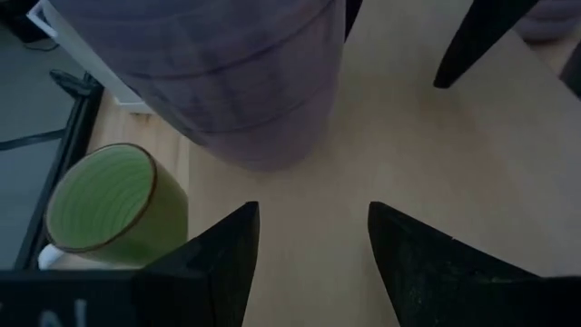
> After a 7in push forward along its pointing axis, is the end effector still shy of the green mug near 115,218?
No
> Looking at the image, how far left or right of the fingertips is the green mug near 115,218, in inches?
Left: 5.3in
